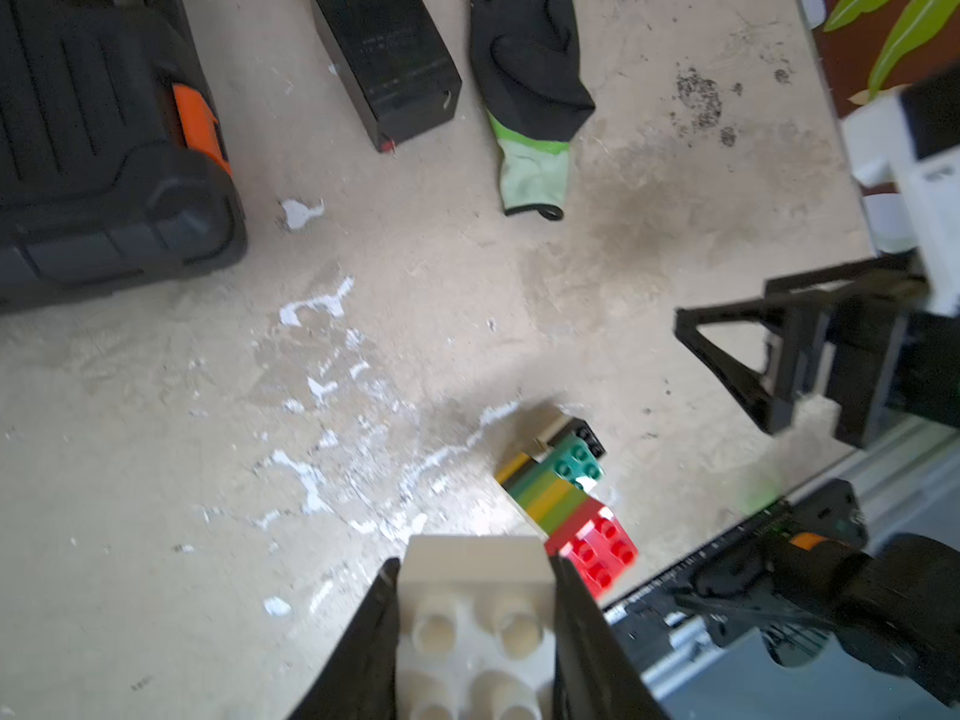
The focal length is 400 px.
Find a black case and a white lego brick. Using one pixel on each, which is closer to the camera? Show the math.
Black case: pixel (67, 198), depth ≈ 20.8 cm
White lego brick: pixel (475, 586), depth ≈ 7.6 cm
Comparison: 7.6 < 20.8
Closer to the camera: white lego brick
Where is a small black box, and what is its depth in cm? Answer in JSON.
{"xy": [387, 51], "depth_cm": 27.8}
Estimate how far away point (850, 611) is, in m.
0.296
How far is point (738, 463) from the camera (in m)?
0.392
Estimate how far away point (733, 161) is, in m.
0.400
